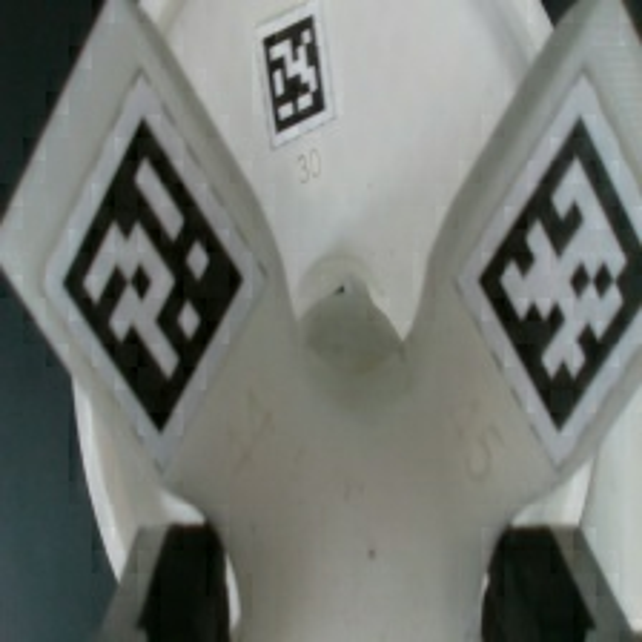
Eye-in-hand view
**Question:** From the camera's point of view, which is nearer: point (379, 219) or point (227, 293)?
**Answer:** Point (227, 293).

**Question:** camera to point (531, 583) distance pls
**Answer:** Approx. 7.0 centimetres.

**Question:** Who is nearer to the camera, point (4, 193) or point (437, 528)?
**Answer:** Point (437, 528).

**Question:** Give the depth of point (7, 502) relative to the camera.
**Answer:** Approx. 19.1 centimetres.

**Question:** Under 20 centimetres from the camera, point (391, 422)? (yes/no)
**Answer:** Yes.

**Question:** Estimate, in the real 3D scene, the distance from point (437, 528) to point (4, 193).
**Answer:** Approx. 18.6 centimetres.

